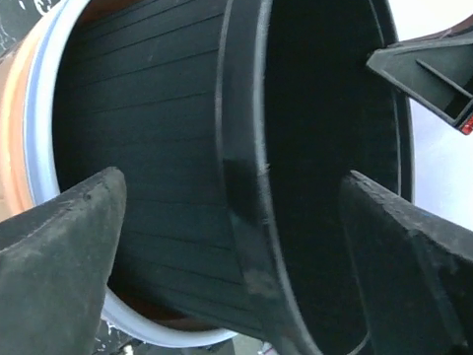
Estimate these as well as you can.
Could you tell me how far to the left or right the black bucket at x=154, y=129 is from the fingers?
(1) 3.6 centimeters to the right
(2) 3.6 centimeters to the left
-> 2
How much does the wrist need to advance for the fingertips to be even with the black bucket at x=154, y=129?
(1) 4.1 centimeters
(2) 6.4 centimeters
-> 1
